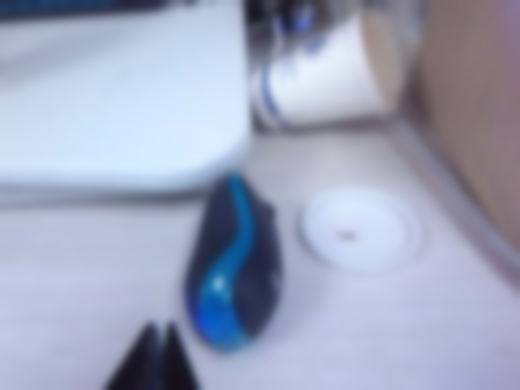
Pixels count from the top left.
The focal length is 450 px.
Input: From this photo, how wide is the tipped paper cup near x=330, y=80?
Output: 6.7cm
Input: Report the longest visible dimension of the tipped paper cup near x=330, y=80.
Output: 11.1cm
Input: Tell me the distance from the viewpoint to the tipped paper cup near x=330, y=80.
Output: 31.1cm
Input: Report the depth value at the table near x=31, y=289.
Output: 27.8cm
